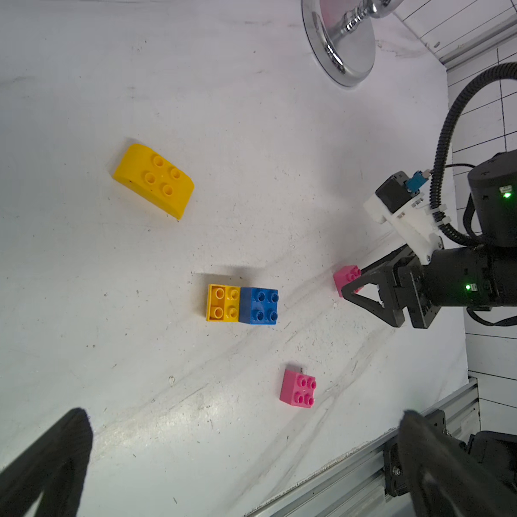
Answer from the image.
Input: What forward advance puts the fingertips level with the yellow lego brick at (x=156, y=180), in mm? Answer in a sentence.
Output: The axial distance from the jaws to the yellow lego brick at (x=156, y=180) is 178 millimeters.
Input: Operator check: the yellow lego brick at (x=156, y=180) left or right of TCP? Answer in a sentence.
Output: To reach the yellow lego brick at (x=156, y=180), the hand has to go left.
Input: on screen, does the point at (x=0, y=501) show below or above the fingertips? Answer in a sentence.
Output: The point at (x=0, y=501) appears below the fingertips in the camera image.
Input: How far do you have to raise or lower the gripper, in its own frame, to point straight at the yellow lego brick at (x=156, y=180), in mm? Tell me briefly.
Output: It's 35 millimeters up in the gripper's frame.
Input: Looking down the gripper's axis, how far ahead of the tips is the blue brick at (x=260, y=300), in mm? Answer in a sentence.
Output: In the gripper's forward direction, the gap from the tips to the blue brick at (x=260, y=300) measures 161 millimeters.
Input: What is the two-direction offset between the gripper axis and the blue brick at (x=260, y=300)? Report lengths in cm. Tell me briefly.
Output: Shift 1.2 centimeters to the right and 6.5 centimeters down.
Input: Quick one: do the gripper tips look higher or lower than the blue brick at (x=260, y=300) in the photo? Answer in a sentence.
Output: In the photo, the gripper tips appear lower than the blue brick at (x=260, y=300).
